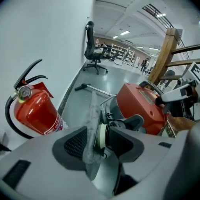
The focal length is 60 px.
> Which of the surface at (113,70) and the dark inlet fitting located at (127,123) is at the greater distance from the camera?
Probably the surface at (113,70).
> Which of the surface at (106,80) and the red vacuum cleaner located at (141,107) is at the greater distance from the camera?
Probably the surface at (106,80).
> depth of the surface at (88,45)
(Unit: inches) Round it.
It's 39 in away.
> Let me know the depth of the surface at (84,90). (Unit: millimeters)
Its depth is about 811 mm.
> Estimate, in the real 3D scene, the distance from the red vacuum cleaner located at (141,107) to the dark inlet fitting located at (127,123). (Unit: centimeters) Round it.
Close to 5 cm.
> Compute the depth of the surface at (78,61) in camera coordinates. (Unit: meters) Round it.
0.93 m or so.
